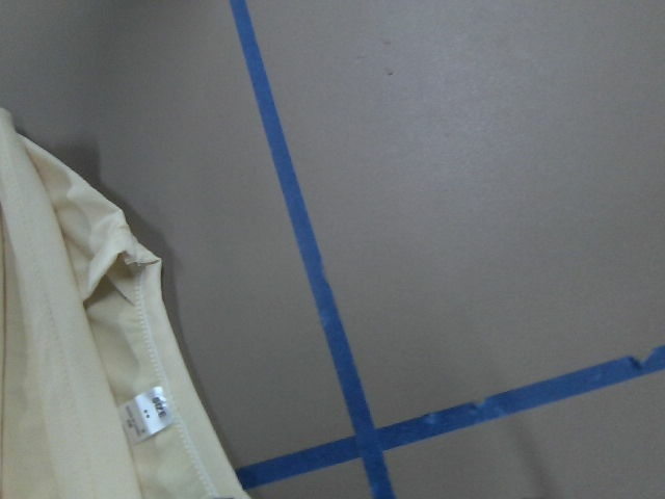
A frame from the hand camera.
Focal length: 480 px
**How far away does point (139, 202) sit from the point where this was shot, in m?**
Around 0.278 meters.

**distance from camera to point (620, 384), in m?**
Around 0.216 meters.

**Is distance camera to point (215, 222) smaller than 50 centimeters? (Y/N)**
Y.

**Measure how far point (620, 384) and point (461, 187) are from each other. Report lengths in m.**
Around 0.118 meters.

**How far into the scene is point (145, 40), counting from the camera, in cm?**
Around 31.0 centimeters.

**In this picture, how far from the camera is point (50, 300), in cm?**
Around 26.7 centimeters.

